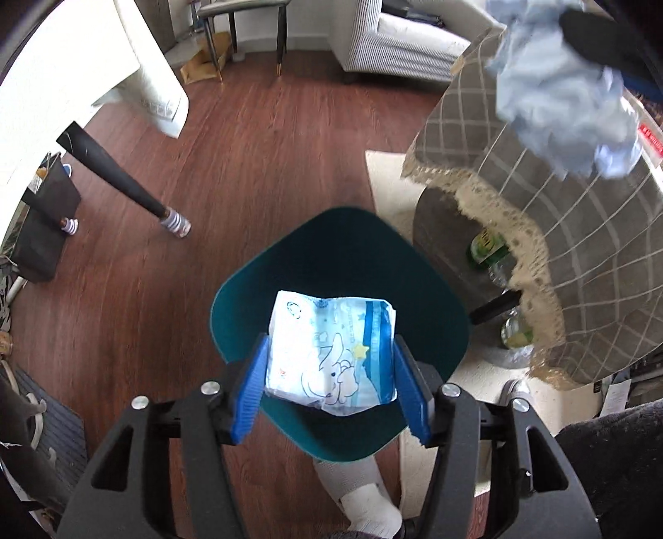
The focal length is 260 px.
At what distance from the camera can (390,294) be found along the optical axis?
36.7cm

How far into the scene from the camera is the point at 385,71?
792mm

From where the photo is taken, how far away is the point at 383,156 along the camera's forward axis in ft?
2.359

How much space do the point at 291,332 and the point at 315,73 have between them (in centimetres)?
128.4

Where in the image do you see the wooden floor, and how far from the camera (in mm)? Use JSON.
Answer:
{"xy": [248, 145], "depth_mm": 703}

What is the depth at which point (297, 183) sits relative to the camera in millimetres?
652

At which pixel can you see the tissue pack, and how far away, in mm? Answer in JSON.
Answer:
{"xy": [331, 352], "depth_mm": 117}

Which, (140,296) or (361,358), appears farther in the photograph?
(140,296)

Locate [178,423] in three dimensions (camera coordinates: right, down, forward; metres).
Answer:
(-0.048, 0.047, 0.060)

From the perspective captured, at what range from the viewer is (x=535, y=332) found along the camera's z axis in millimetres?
197

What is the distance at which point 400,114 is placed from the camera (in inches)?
32.94

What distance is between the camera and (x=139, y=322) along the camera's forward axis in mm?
476

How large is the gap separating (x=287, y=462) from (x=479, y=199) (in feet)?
1.757

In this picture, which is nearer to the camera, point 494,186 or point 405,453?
point 494,186

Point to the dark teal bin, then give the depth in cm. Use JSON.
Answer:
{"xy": [343, 248], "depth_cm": 35.4}

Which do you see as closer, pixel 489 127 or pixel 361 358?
pixel 361 358

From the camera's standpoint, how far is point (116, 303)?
0.484 meters

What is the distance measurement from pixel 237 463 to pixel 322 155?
2.681ft

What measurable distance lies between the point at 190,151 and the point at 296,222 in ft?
1.583

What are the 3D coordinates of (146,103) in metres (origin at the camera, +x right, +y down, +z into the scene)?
(-0.276, -0.257, 0.241)
